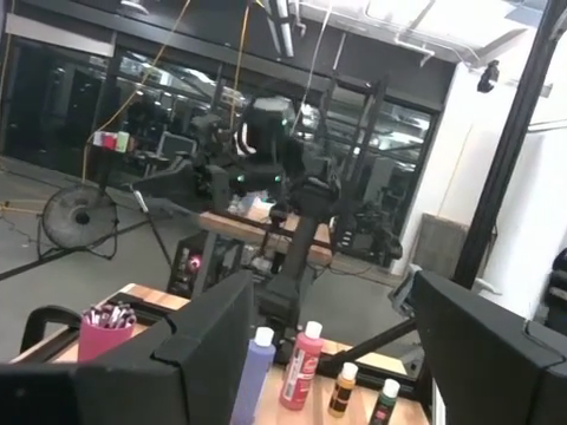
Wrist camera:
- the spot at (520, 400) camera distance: 0.06m.
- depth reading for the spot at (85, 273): 2.91m.
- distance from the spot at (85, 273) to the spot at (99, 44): 3.04m.
